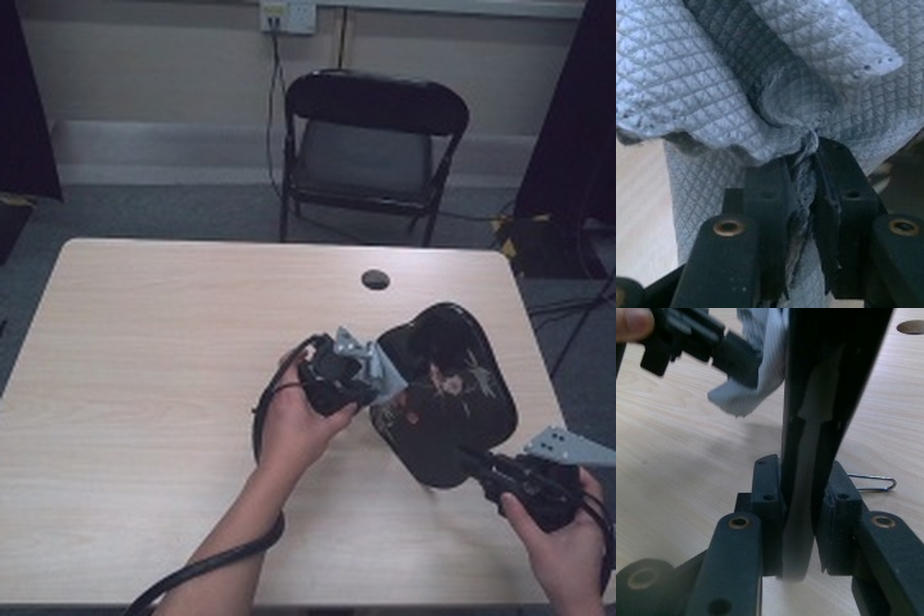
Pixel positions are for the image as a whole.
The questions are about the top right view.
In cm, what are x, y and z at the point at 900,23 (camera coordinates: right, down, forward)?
(3.2, -3.2, 9.2)

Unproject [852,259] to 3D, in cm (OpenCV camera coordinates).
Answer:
(1.7, 2.2, 7.8)

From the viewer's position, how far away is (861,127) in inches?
4.25

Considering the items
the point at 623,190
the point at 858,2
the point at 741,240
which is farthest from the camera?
the point at 623,190

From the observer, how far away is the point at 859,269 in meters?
0.079

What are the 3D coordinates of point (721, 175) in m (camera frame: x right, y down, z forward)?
(-0.014, 0.006, 0.106)

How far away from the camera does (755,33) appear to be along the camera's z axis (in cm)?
9.2

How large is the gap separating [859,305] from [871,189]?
0.100m

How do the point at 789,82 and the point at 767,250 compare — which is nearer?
the point at 767,250

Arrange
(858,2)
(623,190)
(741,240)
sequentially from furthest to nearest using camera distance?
(623,190)
(858,2)
(741,240)

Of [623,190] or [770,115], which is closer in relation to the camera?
[770,115]

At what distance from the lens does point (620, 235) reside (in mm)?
162

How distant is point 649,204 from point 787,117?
0.098m

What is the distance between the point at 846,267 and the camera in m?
0.078

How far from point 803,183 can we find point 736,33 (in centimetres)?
4.2

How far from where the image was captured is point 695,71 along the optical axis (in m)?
0.082

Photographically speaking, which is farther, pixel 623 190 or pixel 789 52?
pixel 623 190

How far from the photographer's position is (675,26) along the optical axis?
8.0 cm

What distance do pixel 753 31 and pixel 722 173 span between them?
1.56 inches

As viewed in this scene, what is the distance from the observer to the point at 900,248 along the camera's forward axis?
6.6 centimetres

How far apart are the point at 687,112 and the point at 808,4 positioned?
3.5cm

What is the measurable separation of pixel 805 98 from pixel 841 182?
0.093ft

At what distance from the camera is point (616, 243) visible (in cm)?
16.0
